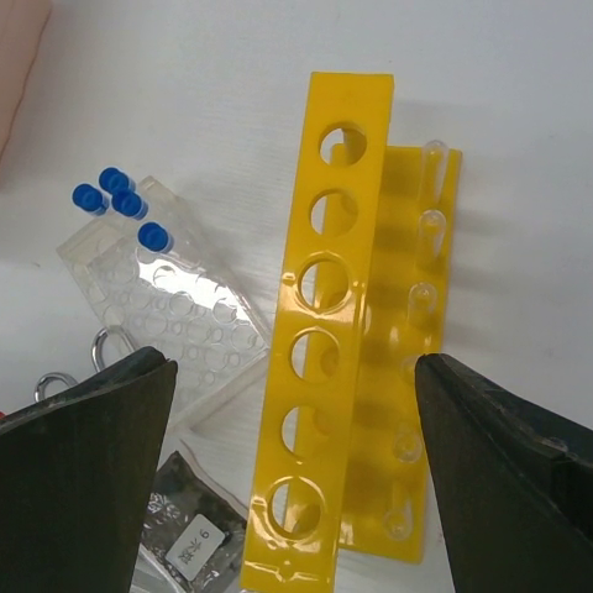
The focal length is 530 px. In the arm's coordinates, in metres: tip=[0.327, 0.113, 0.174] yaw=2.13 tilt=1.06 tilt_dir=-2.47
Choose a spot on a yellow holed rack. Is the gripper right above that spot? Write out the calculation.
Yellow holed rack: pixel (361, 305)
Where the gripper would land: (329, 368)
Error right in the picture ≈ 0.014 m
Error up in the picture ≈ 0.026 m
Picture right, in the arm's axes = (cos(yaw), sin(yaw)) = (cos(2.13), sin(2.13)) = (-0.531, 0.848)
Picture up, in the arm's axes = (-sin(yaw), cos(yaw)) = (-0.848, -0.531)
Move = error right · picture right + error up · picture up = 0.014 · (-0.531, 0.848) + 0.026 · (-0.848, -0.531) = (-0.029, -0.002) m
Goal = tip + move = (0.327, 0.113) + (-0.029, -0.002) = (0.298, 0.111) m
Distance to move = √((-0.029)² + (-0.002)²) = 0.029 m
Lined up (within 0.02 m)? 0.029 ≥ 0.02, so no
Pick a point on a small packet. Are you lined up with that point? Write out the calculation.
Small packet: pixel (194, 528)
Where the gripper would land: (329, 368)
Error right in the picture ≈ -0.086 m
Error up in the picture ≈ -0.087 m
Picture right, in the arm's axes = (cos(yaw), sin(yaw)) = (cos(2.13), sin(2.13)) = (-0.531, 0.848)
Picture up, in the arm's axes = (-sin(yaw), cos(yaw)) = (-0.848, -0.531)
Move = error right · picture right + error up · picture up = -0.086 · (-0.531, 0.848) + (-0.087) · (-0.848, -0.531) = (0.119, -0.027) m
Goal = tip + move = (0.327, 0.113) + (0.119, -0.027) = (0.446, 0.086) m
Distance to move = √(0.119² + (-0.027)²) = 0.122 m
Lined up (within 0.02 m)? 0.122 ≥ 0.02, so no
